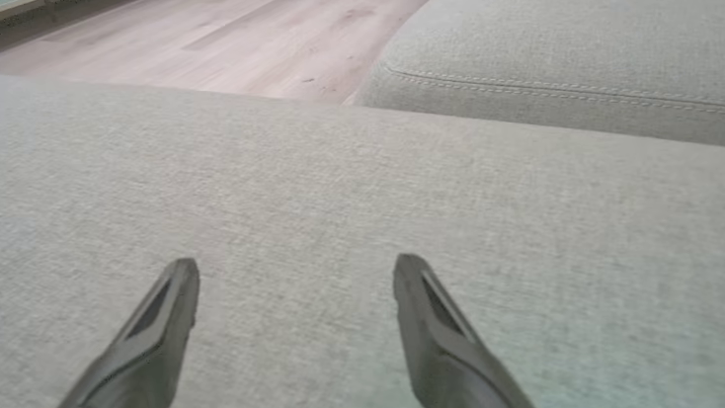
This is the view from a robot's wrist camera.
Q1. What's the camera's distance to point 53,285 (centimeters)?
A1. About 14.2 cm.

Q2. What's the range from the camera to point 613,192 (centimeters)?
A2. It's about 18.9 cm away.

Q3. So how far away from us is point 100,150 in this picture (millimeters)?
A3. Depth: 224 mm.

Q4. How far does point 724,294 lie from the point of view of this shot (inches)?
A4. It's about 5.6 in away.

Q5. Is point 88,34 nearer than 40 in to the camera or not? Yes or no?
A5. No

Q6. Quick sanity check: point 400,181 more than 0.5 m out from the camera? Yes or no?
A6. No

